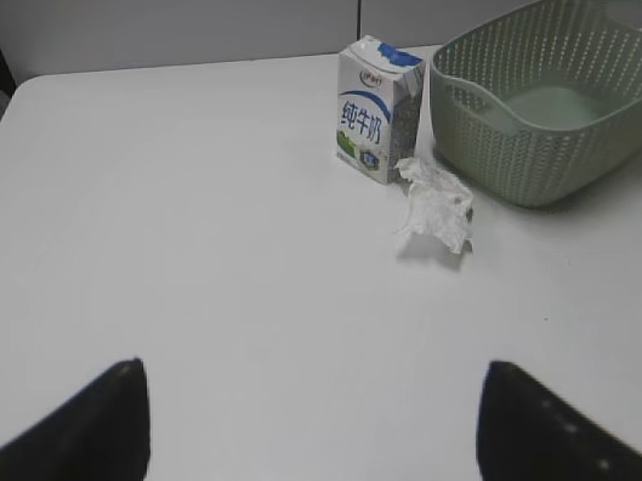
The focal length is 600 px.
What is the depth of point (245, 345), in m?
0.42
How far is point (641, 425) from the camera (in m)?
0.38
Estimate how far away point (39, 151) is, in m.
0.59
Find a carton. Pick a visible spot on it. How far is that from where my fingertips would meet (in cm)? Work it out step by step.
Where the fingertips would meet: pixel (310, 402), depth ≈ 12.0 cm
Carton: pixel (378, 109), depth ≈ 49.5 cm
Forward = object depth - fingertip depth = 49.5 - 12.0 = 37.5 cm
Right of the fingertips ≈ 6.3 cm
Down from the fingertips ≈ -14.3 cm
Total distance = √(forward² + right² + down²) = √(37.5² + 6.3² + (-14.3)²) = 40.6 cm
